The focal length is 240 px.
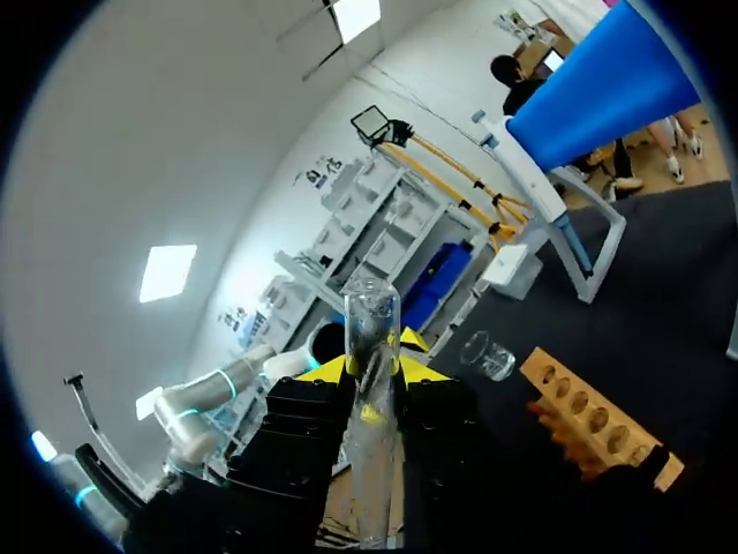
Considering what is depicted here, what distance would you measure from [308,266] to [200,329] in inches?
81.41

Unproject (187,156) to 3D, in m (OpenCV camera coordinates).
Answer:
(-1.378, -0.842, 1.256)

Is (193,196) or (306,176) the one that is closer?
(193,196)

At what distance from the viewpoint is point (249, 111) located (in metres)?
1.489

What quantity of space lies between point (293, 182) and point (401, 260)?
1.468 m

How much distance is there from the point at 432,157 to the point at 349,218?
3.553ft

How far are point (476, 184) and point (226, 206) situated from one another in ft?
7.610

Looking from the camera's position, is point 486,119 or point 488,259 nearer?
point 486,119

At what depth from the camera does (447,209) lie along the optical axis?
216.6cm

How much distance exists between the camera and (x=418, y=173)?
165.6 centimetres

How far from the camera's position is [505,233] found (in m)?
1.623

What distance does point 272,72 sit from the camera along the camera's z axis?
52.61 inches

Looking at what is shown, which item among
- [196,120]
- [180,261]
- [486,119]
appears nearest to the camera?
[486,119]

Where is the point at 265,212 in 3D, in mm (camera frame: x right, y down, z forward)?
(-1182, -628, 2433)

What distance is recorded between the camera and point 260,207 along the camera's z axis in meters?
2.433

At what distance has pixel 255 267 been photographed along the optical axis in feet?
8.217

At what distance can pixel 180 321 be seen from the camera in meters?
2.264
